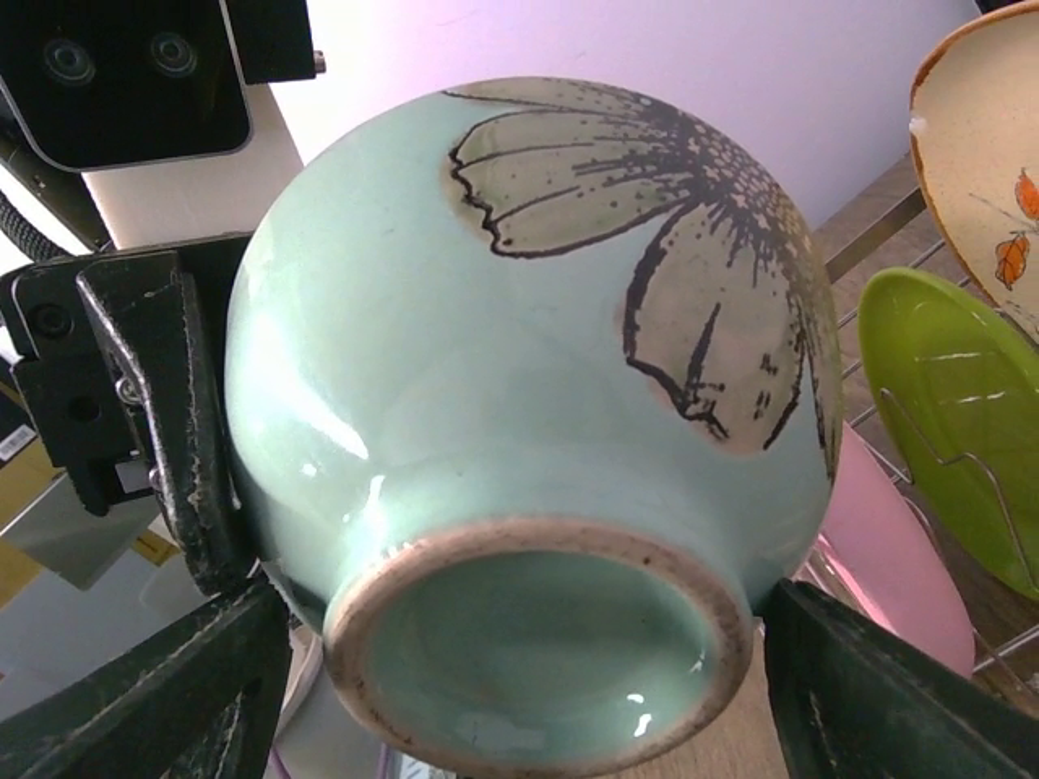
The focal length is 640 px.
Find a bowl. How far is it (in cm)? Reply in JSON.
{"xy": [536, 391], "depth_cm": 7.3}
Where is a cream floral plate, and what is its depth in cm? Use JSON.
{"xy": [982, 146], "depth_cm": 28.4}
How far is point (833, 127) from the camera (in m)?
0.689
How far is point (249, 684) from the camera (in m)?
0.082
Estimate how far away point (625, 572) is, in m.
0.079
